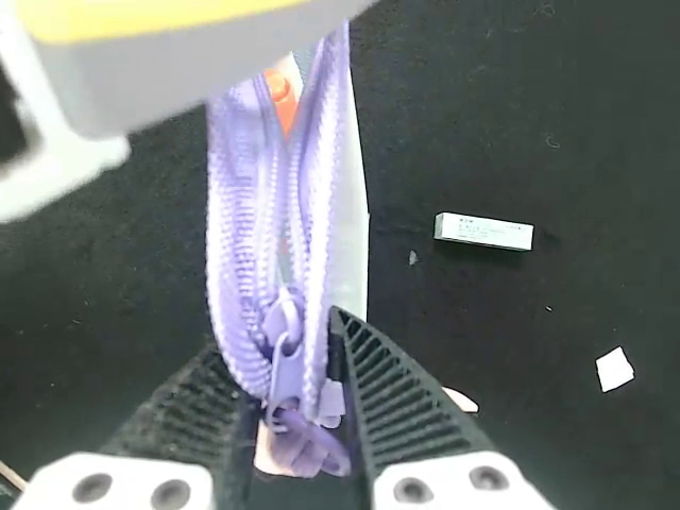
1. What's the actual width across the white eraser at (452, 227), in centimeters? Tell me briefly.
Just about 1.6cm.
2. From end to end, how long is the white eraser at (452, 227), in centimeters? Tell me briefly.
close to 6.0cm
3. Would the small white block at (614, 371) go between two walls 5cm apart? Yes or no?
Yes
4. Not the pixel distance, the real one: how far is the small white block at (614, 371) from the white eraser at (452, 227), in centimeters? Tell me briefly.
approx 14.3cm
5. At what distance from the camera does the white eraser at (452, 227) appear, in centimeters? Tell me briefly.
Approximately 29.4cm.
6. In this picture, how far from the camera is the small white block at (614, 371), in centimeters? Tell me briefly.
Roughly 31.1cm.
